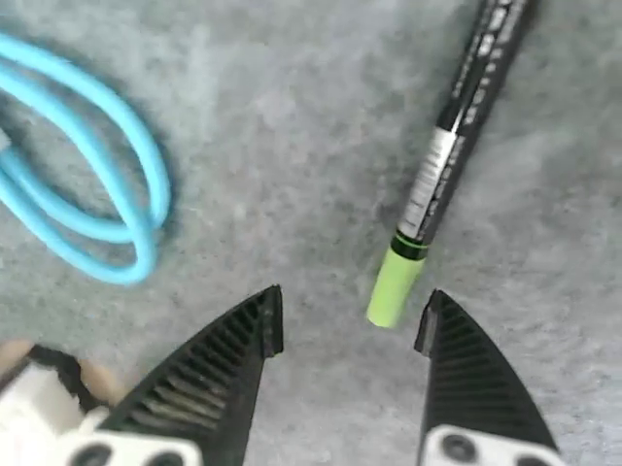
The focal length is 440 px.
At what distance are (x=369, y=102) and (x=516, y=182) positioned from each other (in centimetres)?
4.4

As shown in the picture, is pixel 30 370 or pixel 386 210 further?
pixel 30 370

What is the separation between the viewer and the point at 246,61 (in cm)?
10.7

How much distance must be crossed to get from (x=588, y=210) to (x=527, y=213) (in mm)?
16

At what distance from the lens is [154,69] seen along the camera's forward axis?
110mm

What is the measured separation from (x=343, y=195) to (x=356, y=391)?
78mm

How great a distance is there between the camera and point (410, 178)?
0.12m

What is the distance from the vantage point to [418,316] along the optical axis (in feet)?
0.46

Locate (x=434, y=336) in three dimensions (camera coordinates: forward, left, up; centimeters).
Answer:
(10.7, -3.1, -2.6)

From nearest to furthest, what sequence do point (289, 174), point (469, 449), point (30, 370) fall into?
point (469, 449)
point (289, 174)
point (30, 370)

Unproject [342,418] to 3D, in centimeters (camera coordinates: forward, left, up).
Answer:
(16.6, -1.4, -7.2)

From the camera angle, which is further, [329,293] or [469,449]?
[329,293]

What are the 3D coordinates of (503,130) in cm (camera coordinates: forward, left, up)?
(10.9, -4.9, 2.4)

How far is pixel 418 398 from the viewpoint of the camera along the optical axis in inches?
6.21

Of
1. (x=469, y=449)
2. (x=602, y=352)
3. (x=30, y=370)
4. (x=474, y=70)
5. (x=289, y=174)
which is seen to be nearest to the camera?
(x=469, y=449)

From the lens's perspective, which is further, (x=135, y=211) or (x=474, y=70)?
(x=135, y=211)

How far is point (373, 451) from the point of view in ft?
0.57

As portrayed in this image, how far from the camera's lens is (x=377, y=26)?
0.10m

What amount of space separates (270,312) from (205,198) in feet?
0.12

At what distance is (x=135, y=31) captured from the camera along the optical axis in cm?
10.6

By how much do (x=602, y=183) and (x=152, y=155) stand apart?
11.8 centimetres

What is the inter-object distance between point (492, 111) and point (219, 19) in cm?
6.8

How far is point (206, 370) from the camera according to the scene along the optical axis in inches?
3.77
